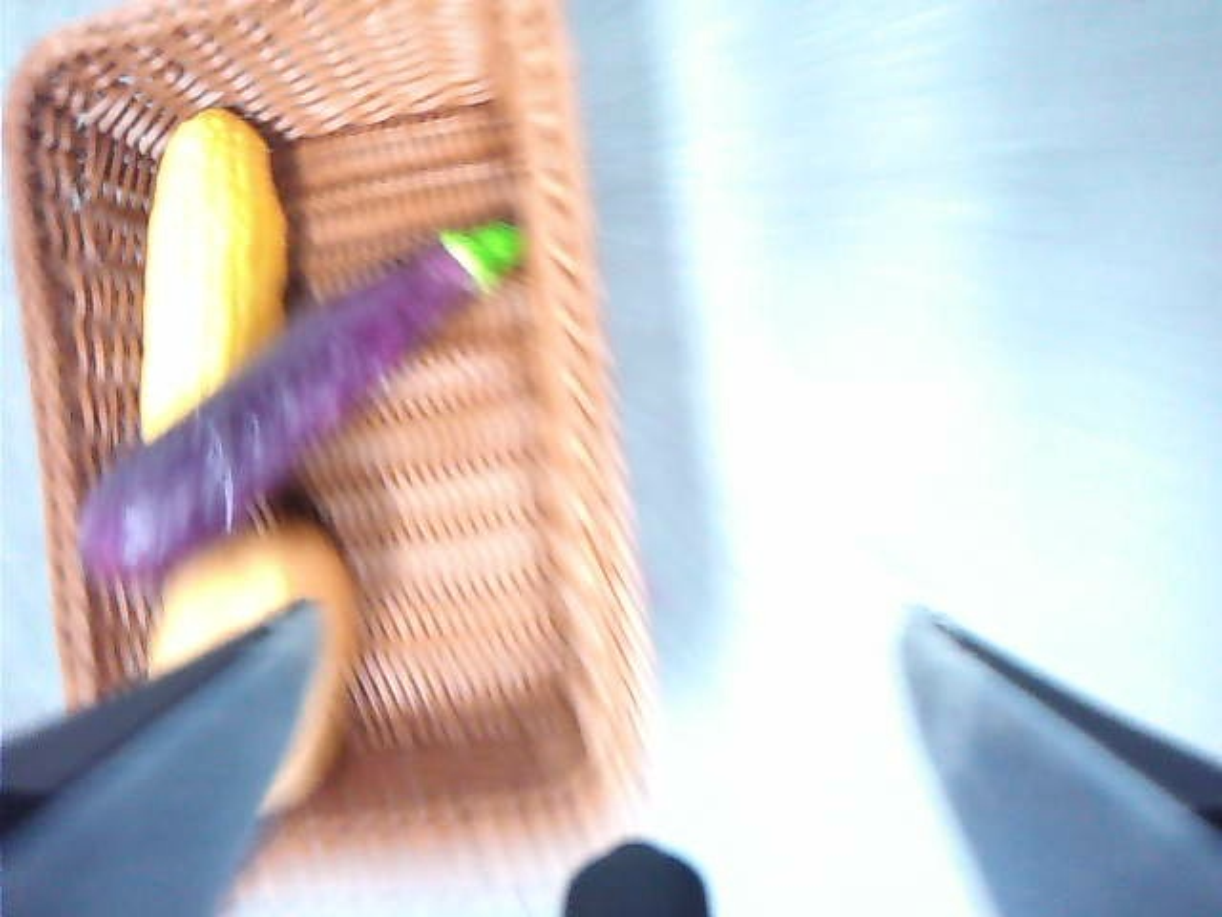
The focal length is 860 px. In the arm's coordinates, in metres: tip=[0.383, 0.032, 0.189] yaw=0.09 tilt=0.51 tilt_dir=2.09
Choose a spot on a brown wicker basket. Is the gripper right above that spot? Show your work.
Brown wicker basket: pixel (413, 115)
Where the gripper would land: (733, 572)
Error right in the image ≈ -0.112 m
Error up in the image ≈ 0.163 m
Image right, in the arm's axes = (cos(yaw), sin(yaw)) = (cos(0.09), sin(0.09)) = (0.996, 0.090)
Image up, in the arm's axes = (-sin(yaw), cos(yaw)) = (-0.090, 0.996)
Move = error right * image right + error up * image up = -0.112 * (0.996, 0.090) + 0.163 * (-0.090, 0.996) = (-0.126, 0.152) m
Target = tip + move = (0.383, 0.032) + (-0.126, 0.152) = (0.257, 0.184) m
Distance to move = sqrt((-0.126)^2 + 0.152^2) = 0.197 m
Lined up (within 0.02 m)? 0.197 >= 0.02, so no
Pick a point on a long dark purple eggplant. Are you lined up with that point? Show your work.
Long dark purple eggplant: pixel (180, 491)
Where the gripper would land: (733, 572)
Error right in the image ≈ -0.149 m
Error up in the image ≈ 0.024 m
Image right, in the arm's axes = (cos(yaw), sin(yaw)) = (cos(0.09), sin(0.09)) = (0.996, 0.090)
Image up, in the arm's axes = (-sin(yaw), cos(yaw)) = (-0.090, 0.996)
Move = error right * image right + error up * image up = -0.149 * (0.996, 0.090) + 0.024 * (-0.090, 0.996) = (-0.151, 0.010) m
Target = tip + move = (0.383, 0.032) + (-0.151, 0.010) = (0.232, 0.042) m
Distance to move = sqrt((-0.151)^2 + 0.010^2) = 0.151 m
Lined up (within 0.02 m)? 0.151 >= 0.02, so no
